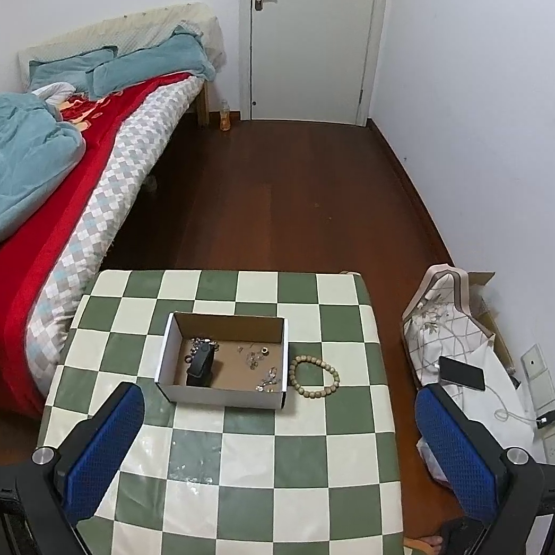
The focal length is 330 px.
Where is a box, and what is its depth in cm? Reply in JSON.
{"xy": [238, 335], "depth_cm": 53.2}
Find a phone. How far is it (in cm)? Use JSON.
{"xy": [453, 371], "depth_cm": 77.0}
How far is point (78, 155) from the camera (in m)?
0.832
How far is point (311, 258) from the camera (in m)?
1.306
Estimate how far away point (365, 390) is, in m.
0.498
